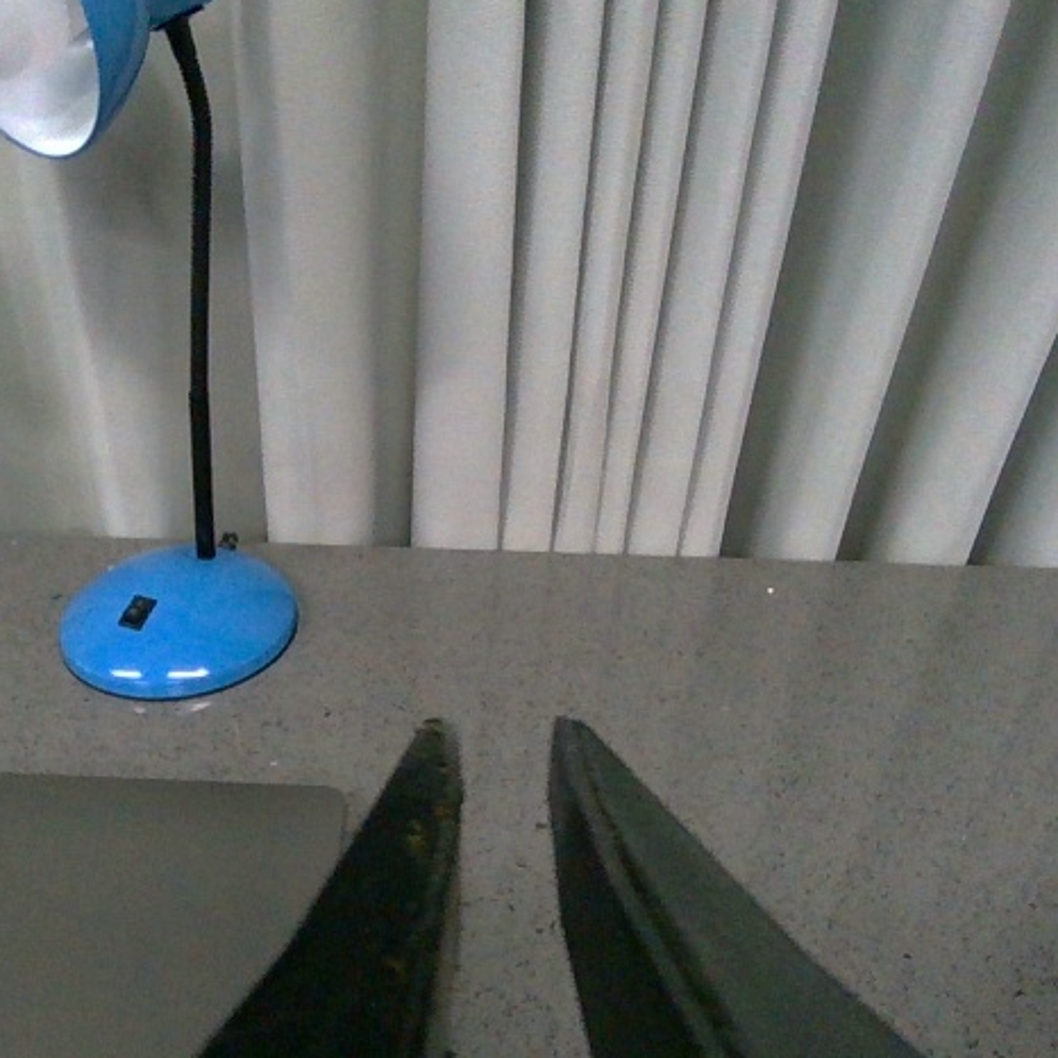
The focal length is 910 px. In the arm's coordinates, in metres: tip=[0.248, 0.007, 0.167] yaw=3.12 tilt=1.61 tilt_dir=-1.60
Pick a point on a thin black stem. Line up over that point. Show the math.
Thin black stem: pixel (175, 30)
Where the gripper would land: below the picture
Gap right in the picture ≈ -0.114 m
Gap up in the picture ≈ 0.399 m
Picture right, in the arm's axes = (cos(yaw), sin(yaw)) = (cos(3.12), sin(3.12)) = (-1.000, 0.022)
Picture up, in the arm's axes = (-sin(yaw), cos(yaw)) = (-0.022, -1.000)
Move = gap right * picture right + gap up * picture up = -0.114 * (-1.000, 0.022) + 0.399 * (-0.022, -1.000) = (0.105, -0.402) m
Goal = tip + move = (0.248, 0.007) + (0.105, -0.402) = (0.353, -0.395) m
Length of the move = sqrt(0.105^2 + (-0.402)^2) = 0.415 m
Already lined up (within 0.02 m)? 0.415 >= 0.02, so no
